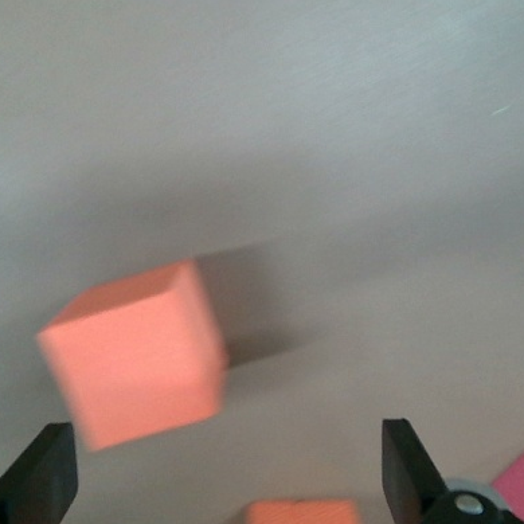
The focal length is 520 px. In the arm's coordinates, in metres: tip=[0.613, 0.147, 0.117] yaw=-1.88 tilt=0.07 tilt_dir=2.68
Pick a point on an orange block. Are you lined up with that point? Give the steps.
Orange block: pixel (135, 355)
Where the gripper would land: (245, 306)
Offset right in the image ~ -0.046 m
Offset up in the image ~ -0.002 m
Image right, in the arm's axes = (cos(yaw), sin(yaw)) = (cos(-1.88), sin(-1.88)) = (-0.304, -0.953)
Image up, in the arm's axes = (-sin(yaw), cos(yaw)) = (0.953, -0.304)
Move = offset right * image right + offset up * image up = -0.046 * (-0.304, -0.953) + (-0.002) * (0.953, -0.304) = (0.012, 0.044) m
Target = tip + move = (0.613, 0.147) + (0.012, 0.044) = (0.625, 0.191) m
Length of the move = sqrt(0.012**2 + 0.044**2) = 0.046 m
Lined up (within 0.02 m)? 0.046 >= 0.02, so no
